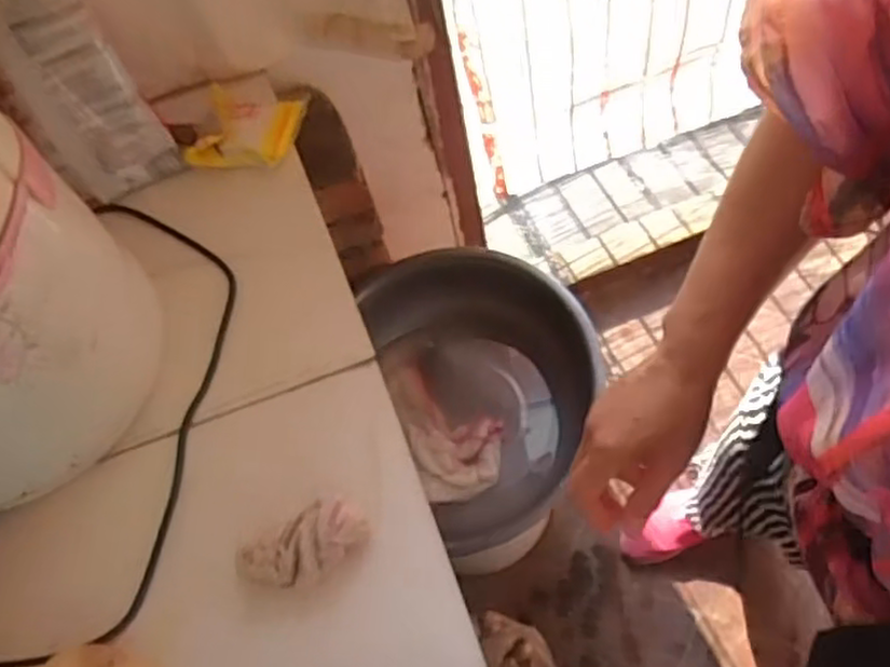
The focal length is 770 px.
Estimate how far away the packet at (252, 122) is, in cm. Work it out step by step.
Endpoints: (184, 149), (291, 149)
Physical size ≈ 10.7 cm
Apparent size = 291 - 184 = 107 px
Depth = focal length · physical size / apparent size = 770 · 10.7 / 107 = 77.0 cm
